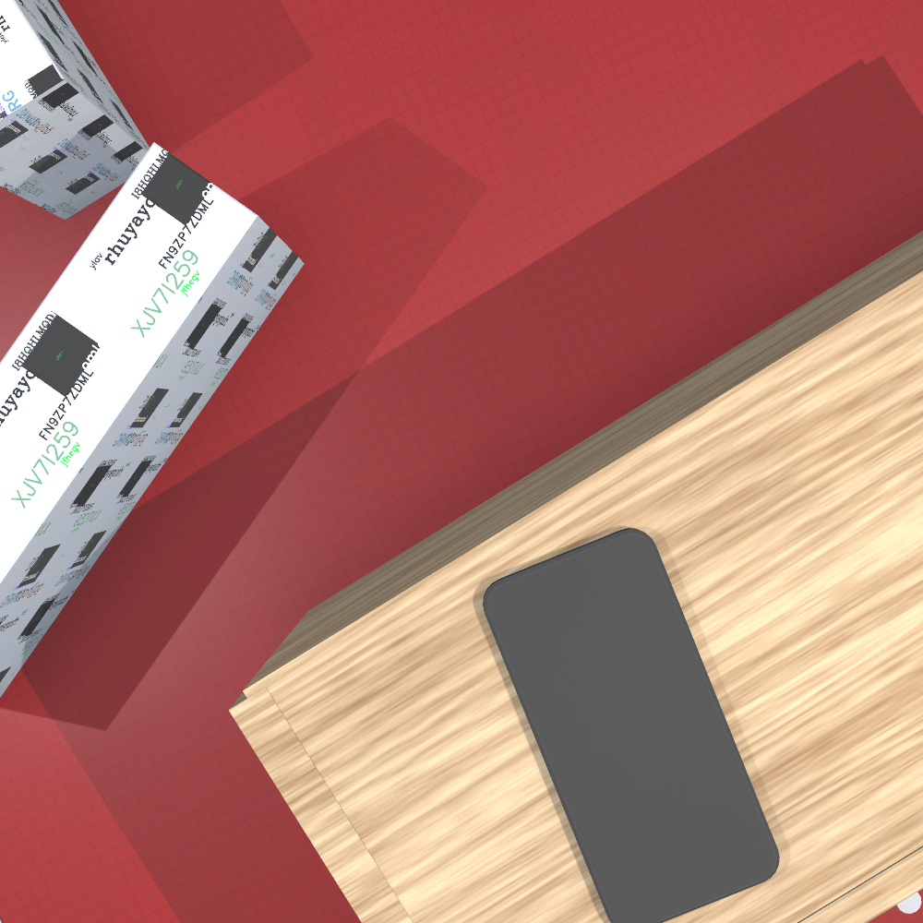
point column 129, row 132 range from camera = 75 cm.
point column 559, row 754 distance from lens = 56 cm.
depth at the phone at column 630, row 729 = 56 cm.
